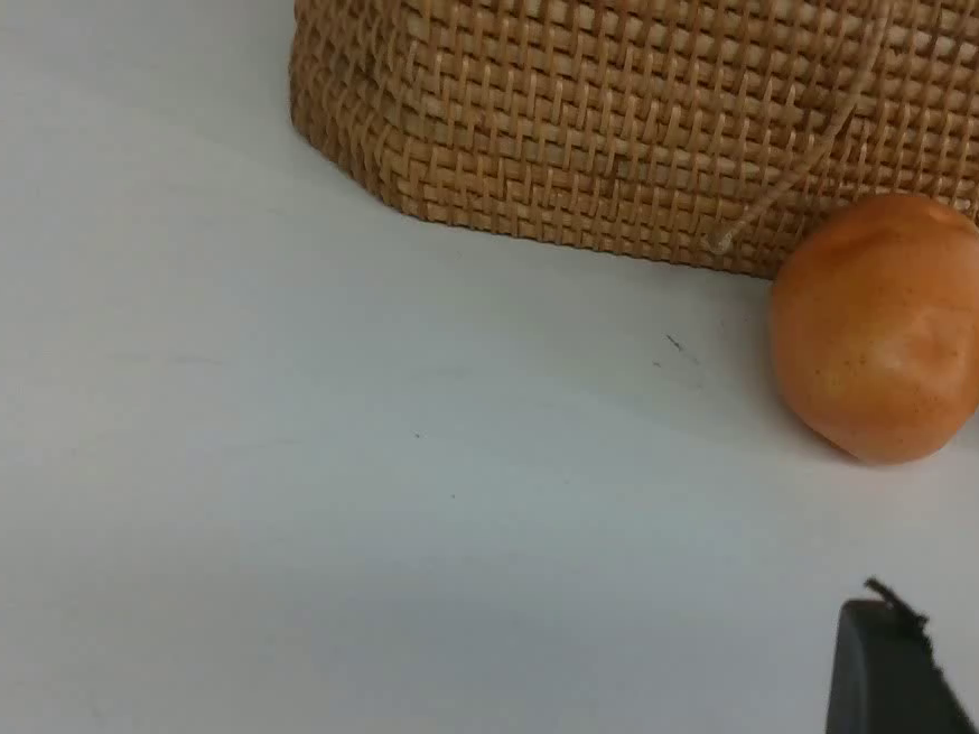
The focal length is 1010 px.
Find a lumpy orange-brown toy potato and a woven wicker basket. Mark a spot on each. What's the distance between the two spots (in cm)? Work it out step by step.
Lumpy orange-brown toy potato: at (891, 325), depth ≈ 26.5 cm
Woven wicker basket: at (664, 111), depth ≈ 29.4 cm
Difference in the image plane ≈ 8.6 cm
Depth difference = 29.4 − 26.5 = 2.9 cm
Distance = √(difference in the image plane² + depth difference²) = √(8.6² + 2.9²) = 9.1 cm
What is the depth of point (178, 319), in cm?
26.4
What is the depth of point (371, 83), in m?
0.30
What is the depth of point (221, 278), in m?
0.28
